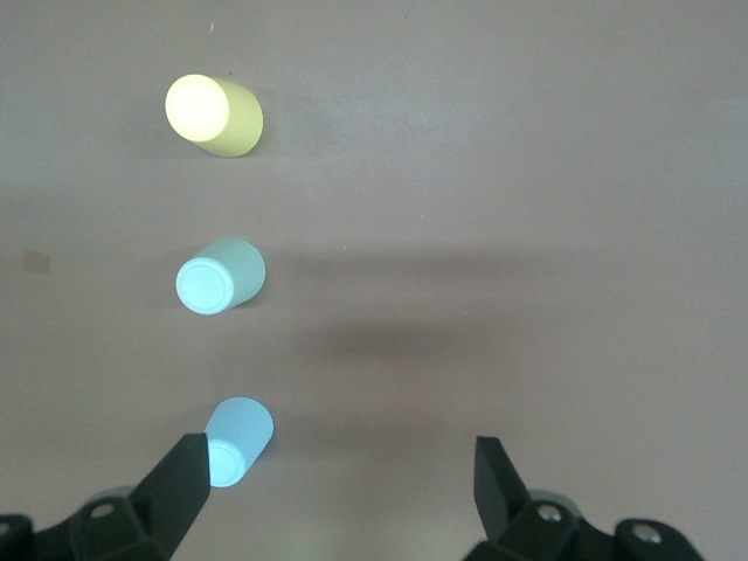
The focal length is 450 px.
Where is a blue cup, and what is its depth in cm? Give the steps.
Location: (224, 275)
Edge pixels: (206, 248), (234, 305)
Size in pixels = √((234 - 206)² + (305 - 248)²) = 64 px
True size ≈ 6.4 cm
Distance = focal length · true size / size in pixels = 450 · 6.4 / 64 = 45.0 cm
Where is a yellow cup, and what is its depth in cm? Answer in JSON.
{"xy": [212, 111], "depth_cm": 38.7}
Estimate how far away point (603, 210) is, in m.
0.488
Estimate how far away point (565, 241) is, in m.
0.496
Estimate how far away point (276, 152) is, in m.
0.481
